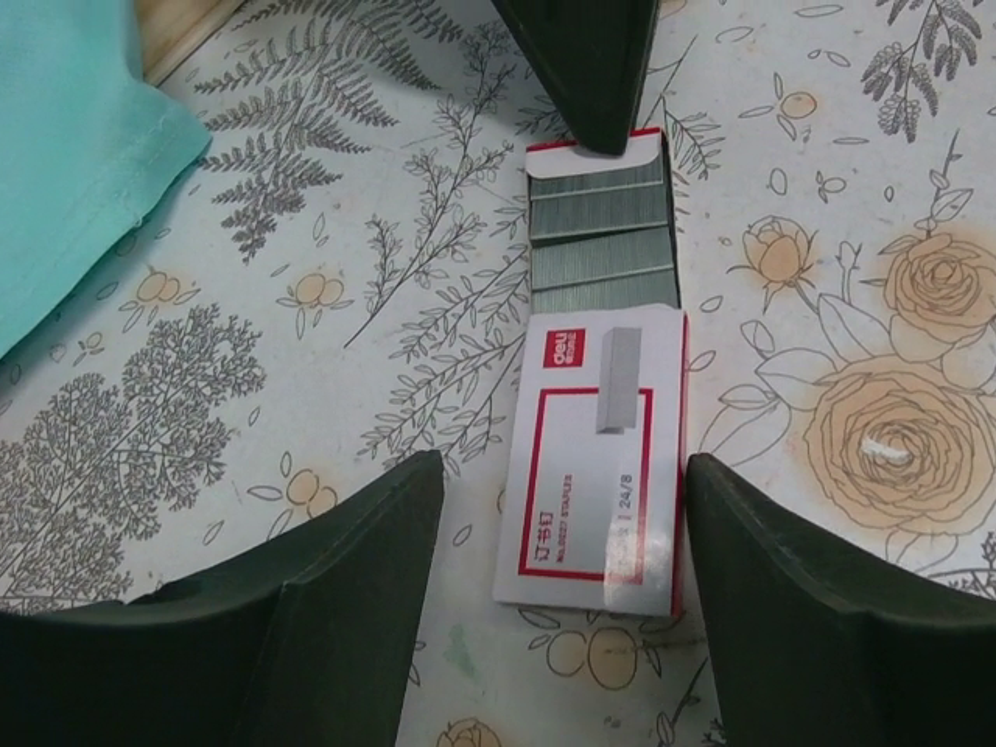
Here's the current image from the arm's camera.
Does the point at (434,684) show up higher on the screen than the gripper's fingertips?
no
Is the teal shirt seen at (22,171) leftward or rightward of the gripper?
left
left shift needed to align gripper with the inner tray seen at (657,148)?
no
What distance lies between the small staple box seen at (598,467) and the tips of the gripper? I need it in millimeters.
around 8 millimeters
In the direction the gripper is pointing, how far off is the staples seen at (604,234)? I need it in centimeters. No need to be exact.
around 6 centimeters
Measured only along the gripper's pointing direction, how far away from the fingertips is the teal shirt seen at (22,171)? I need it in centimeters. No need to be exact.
around 10 centimeters
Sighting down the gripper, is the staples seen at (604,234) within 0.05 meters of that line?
yes
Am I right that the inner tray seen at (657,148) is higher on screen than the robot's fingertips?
yes
